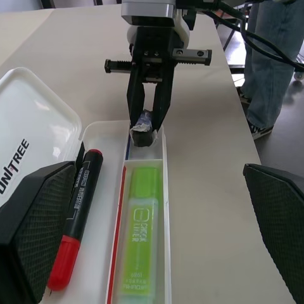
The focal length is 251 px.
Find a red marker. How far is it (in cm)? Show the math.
Position in the image: (77, 219)
Endpoints: (56, 290), (95, 149)
Span in the image = √((95 − 56)² + (290 − 149)²) = 146 px
Real span ≈ 13.7 cm
Depth = focal length × real span / span in the image = 251 × 13.7 / 146 = 23.6 cm
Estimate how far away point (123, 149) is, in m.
0.28
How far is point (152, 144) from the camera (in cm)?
28.7
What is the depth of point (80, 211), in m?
0.22
